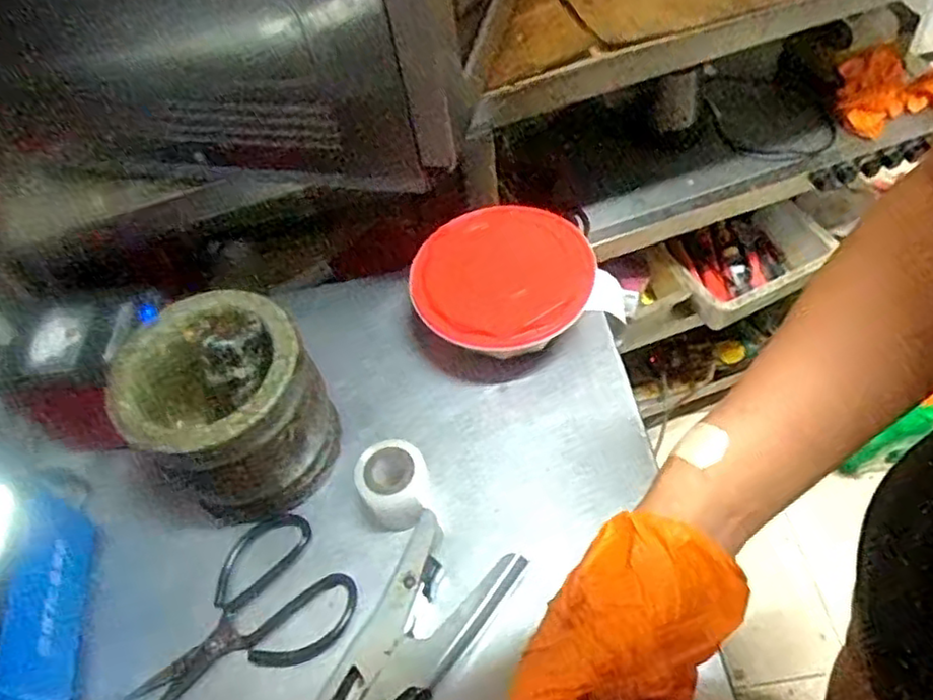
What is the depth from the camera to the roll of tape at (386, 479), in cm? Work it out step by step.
Edges: (392, 439), (392, 530)
Physical size across the line of sight ≈ 7.2 cm
Size in pixels = 530 - 439 = 91 px
Focal length ≈ 700 px
Distance = focal length × physical size / size in pixels = 700 × 7.2 / 91 = 55.4 cm
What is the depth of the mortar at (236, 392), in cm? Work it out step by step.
Edges: (159, 312), (309, 496)
Physical size across the line of sight ≈ 18.7 cm
Size in pixels = √((309 - 159)² + (496 - 312)²) = 237 px
Distance = focal length × physical size / size in pixels = 700 × 18.7 / 237 = 55.2 cm
